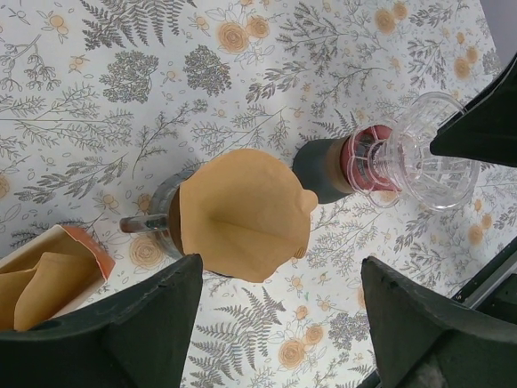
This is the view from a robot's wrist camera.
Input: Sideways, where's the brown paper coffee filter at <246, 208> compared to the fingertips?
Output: 1.3 in to the left to line up with the brown paper coffee filter at <246, 208>.
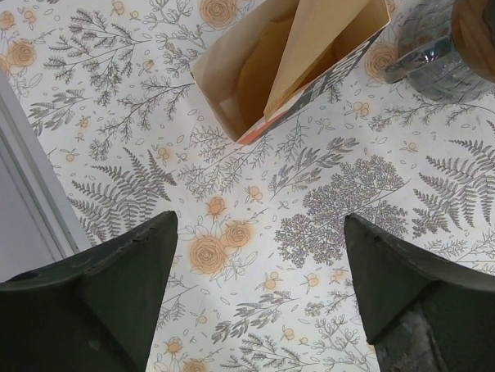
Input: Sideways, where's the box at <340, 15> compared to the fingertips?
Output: 1.7 in to the right to line up with the box at <340, 15>.
